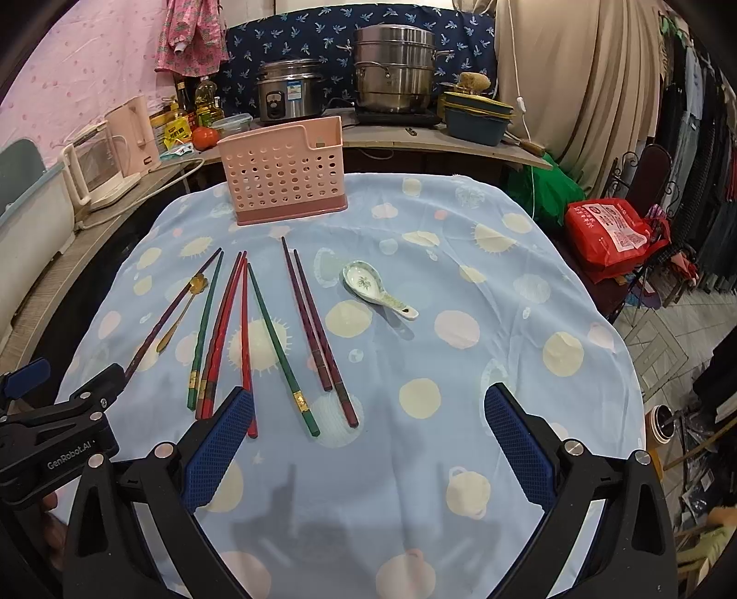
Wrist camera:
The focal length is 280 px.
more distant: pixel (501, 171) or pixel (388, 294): pixel (501, 171)
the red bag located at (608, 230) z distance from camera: 69.1 centimeters
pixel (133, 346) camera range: 25.2 centimeters
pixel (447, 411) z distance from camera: 21.5 centimeters
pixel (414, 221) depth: 40.8 centimeters
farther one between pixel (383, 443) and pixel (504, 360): pixel (504, 360)
